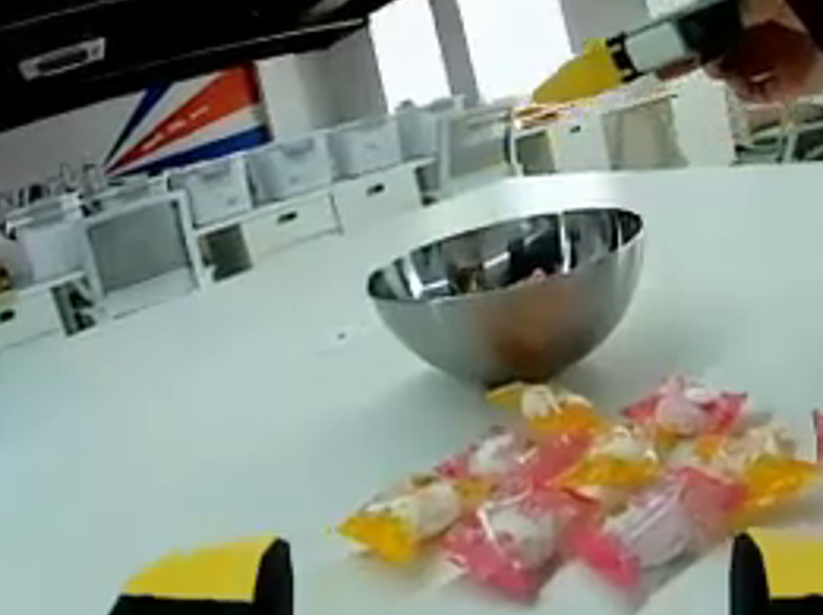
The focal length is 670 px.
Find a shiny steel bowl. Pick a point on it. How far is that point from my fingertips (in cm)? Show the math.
Where the fingertips would meet: pixel (494, 482), depth ~ 12.4 cm
Shiny steel bowl: pixel (506, 301), depth ~ 37.7 cm
Forward = object depth - fingertip depth = 37.7 - 12.4 = 25.3 cm
Right of the fingertips ~ 0.2 cm
Down from the fingertips ~ -0.8 cm
Distance = sqrt(forward**2 + right**2 + down**2) = sqrt(25.3**2 + 0.2**2 + (-0.8)**2) = 25.3 cm
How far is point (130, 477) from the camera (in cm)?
41.8
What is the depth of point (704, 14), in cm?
34.4
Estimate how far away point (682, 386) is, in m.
0.348
